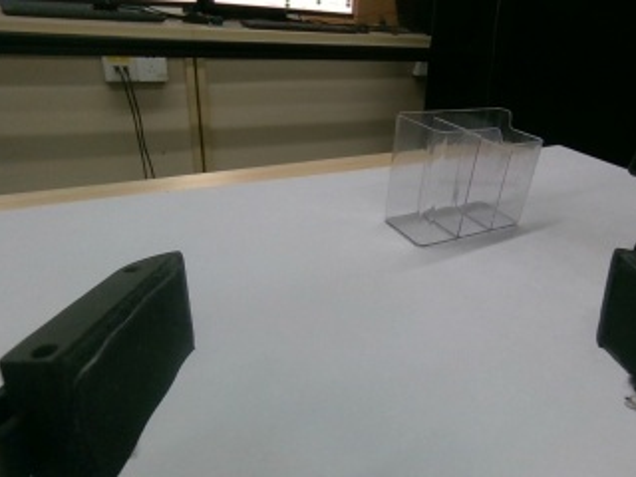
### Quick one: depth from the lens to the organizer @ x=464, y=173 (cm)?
34.0 cm.

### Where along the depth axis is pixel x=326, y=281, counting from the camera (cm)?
31.3 cm.

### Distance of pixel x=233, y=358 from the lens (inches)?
9.6 in.

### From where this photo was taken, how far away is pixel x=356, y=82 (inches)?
66.1 in.

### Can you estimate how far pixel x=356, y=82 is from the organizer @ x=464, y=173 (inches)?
57.1 in.

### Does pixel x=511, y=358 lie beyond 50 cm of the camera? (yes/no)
No.

